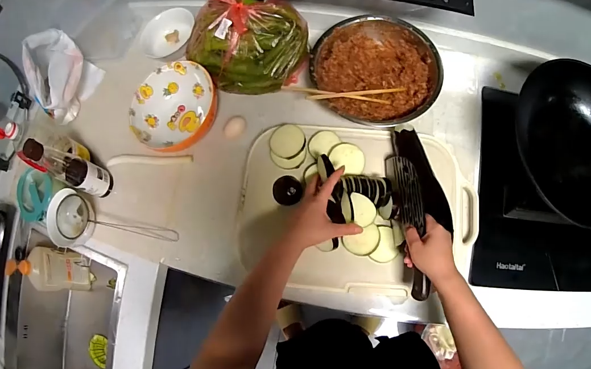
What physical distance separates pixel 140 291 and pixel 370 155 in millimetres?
559

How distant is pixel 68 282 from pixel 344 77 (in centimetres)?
92.2

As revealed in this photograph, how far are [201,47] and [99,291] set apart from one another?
0.804 meters

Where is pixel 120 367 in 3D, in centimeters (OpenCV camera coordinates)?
(-40.8, 42.0, 64.7)

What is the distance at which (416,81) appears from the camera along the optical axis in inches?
26.21

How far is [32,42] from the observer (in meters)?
0.690

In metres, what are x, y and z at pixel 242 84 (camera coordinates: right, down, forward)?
(-0.111, -0.202, 0.688)

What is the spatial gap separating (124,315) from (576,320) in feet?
3.246

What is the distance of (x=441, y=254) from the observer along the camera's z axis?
0.471m

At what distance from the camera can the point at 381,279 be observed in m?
0.600

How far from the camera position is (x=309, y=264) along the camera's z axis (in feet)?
2.116

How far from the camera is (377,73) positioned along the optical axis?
2.283ft

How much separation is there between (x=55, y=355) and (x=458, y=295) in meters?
1.207

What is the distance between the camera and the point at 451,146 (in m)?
0.657

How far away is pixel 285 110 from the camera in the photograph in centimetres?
72.1

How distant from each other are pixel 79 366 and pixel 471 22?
151.2cm

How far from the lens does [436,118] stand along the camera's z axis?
26.70 inches

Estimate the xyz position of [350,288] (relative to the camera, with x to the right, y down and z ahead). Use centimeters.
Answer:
(9.7, 19.2, 61.5)
